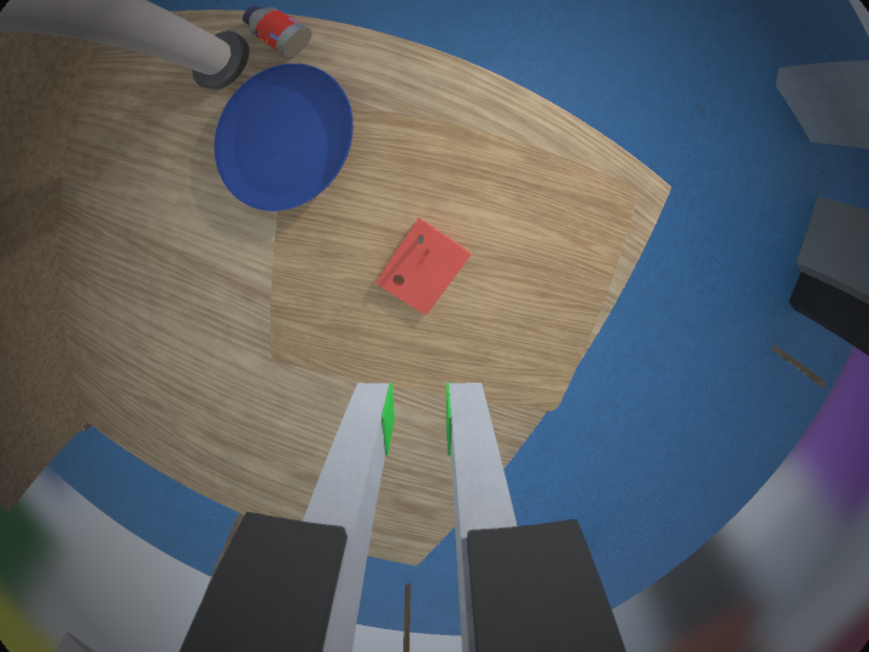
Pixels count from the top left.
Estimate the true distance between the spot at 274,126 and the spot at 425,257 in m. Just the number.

0.27

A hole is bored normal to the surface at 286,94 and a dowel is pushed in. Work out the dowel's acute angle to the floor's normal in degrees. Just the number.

0

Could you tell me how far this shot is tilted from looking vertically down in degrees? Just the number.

24

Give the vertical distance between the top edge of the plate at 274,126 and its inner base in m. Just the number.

0.02

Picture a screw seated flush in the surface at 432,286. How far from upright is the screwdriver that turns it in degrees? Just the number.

0

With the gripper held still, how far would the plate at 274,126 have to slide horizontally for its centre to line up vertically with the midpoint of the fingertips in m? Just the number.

0.24

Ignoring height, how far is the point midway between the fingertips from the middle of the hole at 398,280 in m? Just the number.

0.06

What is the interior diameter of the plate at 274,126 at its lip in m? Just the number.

0.19

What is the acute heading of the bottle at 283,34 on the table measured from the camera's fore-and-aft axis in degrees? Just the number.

45

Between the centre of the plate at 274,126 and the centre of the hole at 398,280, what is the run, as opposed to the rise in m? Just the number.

0.25

